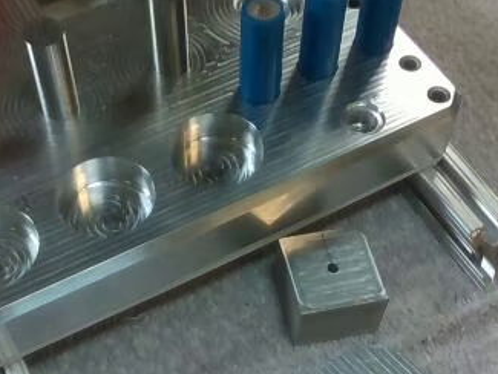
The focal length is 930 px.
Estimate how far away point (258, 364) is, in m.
0.407
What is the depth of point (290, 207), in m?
0.401
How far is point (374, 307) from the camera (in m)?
0.395
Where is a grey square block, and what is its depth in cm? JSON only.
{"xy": [331, 288], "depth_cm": 39.4}
